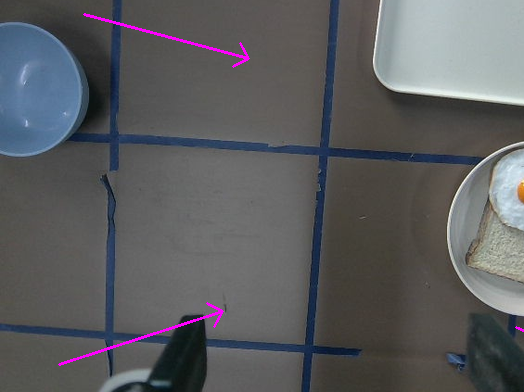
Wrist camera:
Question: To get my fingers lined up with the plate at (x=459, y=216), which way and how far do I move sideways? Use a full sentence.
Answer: The side-to-side move that centers the gripper on the plate at (x=459, y=216) is 165 millimeters right.

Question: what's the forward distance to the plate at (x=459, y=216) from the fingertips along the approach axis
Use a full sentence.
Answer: Ignoring sideways offset, the plate at (x=459, y=216) is ahead of the fingertips along the gripper's pointing direction by 323 millimeters.

